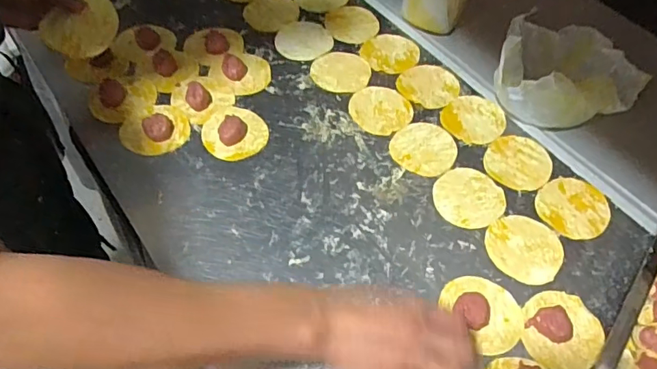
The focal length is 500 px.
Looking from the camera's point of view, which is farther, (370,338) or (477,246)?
(477,246)

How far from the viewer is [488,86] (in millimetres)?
711

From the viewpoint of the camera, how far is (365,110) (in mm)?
674

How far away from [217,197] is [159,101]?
176 mm

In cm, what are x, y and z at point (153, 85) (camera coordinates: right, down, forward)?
(-23.5, -13.3, 67.5)

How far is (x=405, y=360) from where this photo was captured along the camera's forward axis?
0.385m

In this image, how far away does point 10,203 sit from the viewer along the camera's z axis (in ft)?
1.530

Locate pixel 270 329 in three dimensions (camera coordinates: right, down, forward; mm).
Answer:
(-42, 104, 361)

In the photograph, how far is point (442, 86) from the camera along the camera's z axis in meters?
0.701

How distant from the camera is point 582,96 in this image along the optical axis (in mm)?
641

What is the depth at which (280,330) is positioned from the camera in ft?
1.193

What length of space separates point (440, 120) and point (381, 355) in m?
0.379

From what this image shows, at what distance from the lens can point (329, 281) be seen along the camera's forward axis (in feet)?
1.758

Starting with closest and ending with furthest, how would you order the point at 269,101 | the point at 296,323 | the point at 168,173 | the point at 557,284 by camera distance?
the point at 296,323, the point at 557,284, the point at 168,173, the point at 269,101

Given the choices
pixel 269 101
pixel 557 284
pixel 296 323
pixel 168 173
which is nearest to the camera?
pixel 296 323

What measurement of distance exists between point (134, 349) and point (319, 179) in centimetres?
33.6

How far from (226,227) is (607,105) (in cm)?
50.7

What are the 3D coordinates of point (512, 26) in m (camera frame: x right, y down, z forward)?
(0.268, -0.229, 0.729)

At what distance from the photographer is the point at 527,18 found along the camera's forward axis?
714 millimetres

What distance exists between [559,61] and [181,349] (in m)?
0.647

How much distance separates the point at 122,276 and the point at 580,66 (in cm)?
66.9

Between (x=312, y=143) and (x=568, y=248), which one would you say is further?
(x=312, y=143)
